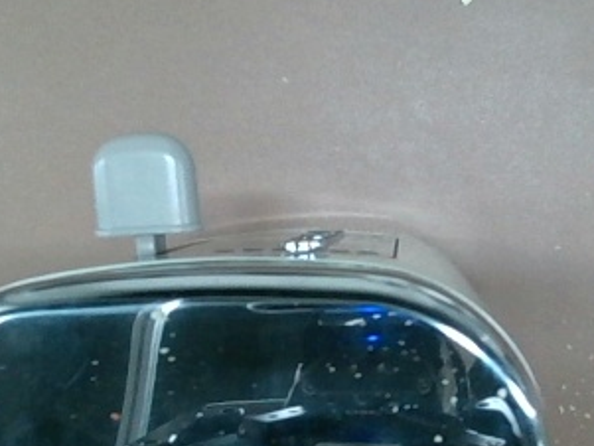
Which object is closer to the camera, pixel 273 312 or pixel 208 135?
pixel 273 312

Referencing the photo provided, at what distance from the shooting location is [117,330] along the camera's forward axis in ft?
0.52

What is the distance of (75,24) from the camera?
347mm

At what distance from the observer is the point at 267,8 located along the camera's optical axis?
33.7cm

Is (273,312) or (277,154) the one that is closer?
(273,312)

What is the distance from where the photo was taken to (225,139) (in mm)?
341

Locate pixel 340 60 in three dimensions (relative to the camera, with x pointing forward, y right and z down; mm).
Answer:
(334, 19, -68)

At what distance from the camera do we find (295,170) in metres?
0.34

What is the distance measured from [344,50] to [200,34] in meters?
0.06

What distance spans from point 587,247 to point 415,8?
0.410 feet

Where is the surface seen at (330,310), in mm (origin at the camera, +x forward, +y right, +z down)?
(153, 7, 18)

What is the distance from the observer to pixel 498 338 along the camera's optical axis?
15.9 centimetres

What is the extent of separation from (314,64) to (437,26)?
0.05m

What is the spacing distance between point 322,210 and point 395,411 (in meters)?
0.19

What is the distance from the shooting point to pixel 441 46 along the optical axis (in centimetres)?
32.8

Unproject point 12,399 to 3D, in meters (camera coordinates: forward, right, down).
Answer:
(0.162, -0.059, 0.037)

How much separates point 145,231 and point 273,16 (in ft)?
0.53

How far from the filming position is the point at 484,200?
0.33 meters

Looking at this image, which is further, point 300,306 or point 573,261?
point 573,261

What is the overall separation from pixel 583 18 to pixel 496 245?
0.330 feet

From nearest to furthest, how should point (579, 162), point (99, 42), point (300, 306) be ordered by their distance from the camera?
point (300, 306) < point (579, 162) < point (99, 42)

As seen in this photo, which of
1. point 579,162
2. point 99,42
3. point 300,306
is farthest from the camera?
point 99,42

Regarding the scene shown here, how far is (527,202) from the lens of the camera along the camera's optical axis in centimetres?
32.6
